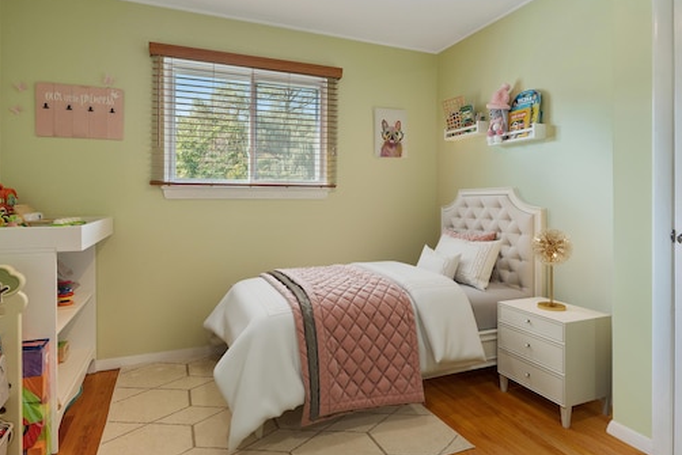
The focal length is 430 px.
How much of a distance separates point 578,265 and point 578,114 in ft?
3.08

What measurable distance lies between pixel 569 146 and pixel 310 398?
2.16 metres

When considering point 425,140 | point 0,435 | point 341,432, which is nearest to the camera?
point 0,435

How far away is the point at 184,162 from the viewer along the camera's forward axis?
125 inches

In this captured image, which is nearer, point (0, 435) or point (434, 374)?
point (0, 435)

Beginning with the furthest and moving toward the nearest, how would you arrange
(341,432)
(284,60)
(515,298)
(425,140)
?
1. (425,140)
2. (284,60)
3. (515,298)
4. (341,432)

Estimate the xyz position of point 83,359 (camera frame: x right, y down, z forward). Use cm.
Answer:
(-154, 79, 264)

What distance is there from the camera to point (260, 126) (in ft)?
11.1

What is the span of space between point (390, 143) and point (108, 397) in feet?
9.21

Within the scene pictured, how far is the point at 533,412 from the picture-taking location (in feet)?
7.91

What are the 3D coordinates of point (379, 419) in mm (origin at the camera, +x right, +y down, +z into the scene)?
(208, 1017, 2345)

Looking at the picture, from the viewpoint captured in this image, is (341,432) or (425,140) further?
(425,140)

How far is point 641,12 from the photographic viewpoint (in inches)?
75.2

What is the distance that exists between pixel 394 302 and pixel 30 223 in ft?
6.85

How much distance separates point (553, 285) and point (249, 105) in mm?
2563

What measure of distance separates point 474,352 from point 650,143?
138 cm

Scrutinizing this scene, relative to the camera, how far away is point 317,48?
349 centimetres

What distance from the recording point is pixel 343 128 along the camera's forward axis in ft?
11.9

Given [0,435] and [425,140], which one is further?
[425,140]

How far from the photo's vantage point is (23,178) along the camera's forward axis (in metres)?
2.79

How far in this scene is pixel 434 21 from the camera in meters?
3.27

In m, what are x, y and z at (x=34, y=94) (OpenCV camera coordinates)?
(-2.00, -0.87, 2.78)

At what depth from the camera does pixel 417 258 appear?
13.1 feet
